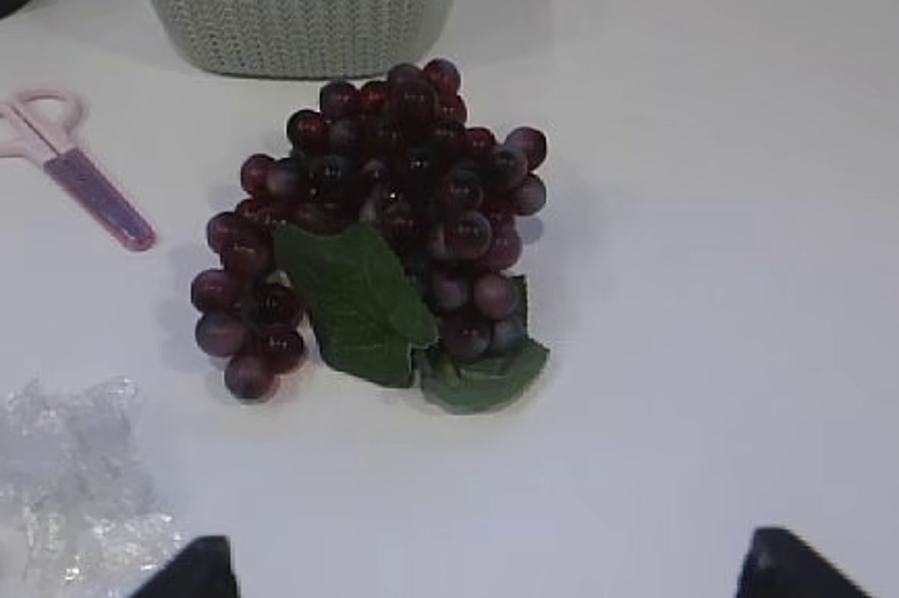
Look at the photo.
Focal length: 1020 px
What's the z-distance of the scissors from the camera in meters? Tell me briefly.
Looking through the camera, the scissors are about 0.478m away.

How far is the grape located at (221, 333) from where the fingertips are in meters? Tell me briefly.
The grape located at (221, 333) lies roughly 0.284m from the fingertips.

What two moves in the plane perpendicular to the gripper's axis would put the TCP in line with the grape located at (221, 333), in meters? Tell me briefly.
Shift 0.095m to the left and 0.081m down.

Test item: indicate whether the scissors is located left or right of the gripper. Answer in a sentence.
To center on the scissors, the arm must translate left.

